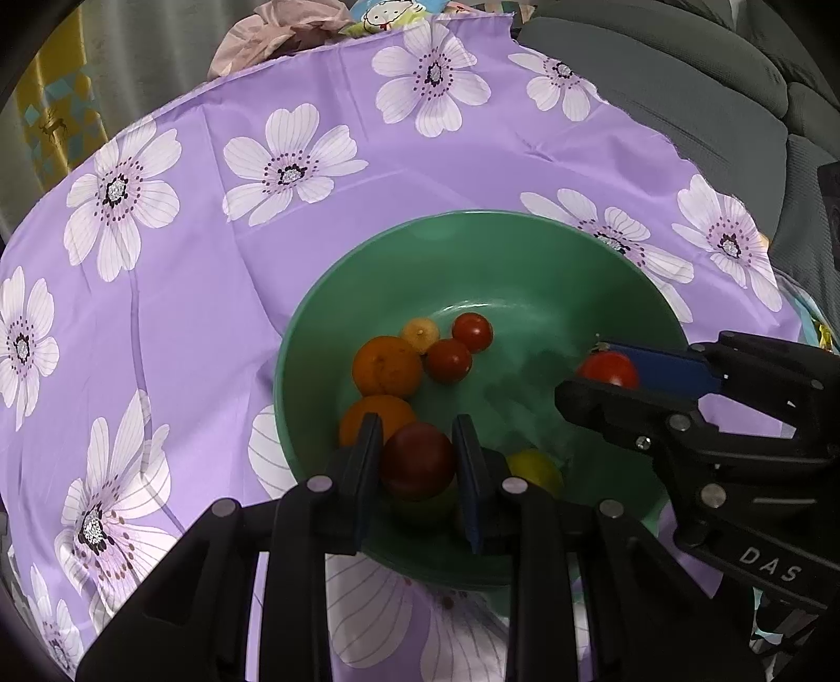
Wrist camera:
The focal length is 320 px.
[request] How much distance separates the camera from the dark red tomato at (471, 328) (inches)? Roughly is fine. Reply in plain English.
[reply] In camera coordinates, the dark red tomato at (471, 328) has a depth of 8 in.
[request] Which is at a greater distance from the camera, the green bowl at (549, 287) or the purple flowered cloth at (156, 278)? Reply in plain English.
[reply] When the green bowl at (549, 287) and the purple flowered cloth at (156, 278) are compared by camera distance, the farther is the purple flowered cloth.
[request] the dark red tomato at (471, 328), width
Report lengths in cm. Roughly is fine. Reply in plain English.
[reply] The width across the dark red tomato at (471, 328) works out to 3 cm.
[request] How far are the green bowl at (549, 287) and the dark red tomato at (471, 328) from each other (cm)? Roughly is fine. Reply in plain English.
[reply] Between the green bowl at (549, 287) and the dark red tomato at (471, 328), the distance is 7 cm.
